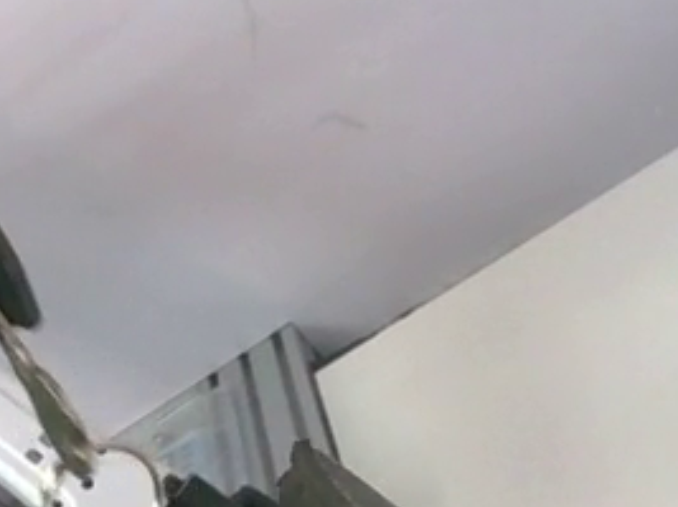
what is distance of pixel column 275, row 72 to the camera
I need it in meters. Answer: 0.749
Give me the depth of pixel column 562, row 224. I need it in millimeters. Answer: 766
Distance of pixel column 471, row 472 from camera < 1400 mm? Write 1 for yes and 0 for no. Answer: 1
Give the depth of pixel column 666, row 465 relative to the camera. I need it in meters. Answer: 0.585
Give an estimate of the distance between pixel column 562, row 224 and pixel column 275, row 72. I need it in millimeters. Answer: 212
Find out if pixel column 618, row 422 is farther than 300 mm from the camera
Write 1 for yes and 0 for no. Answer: 1
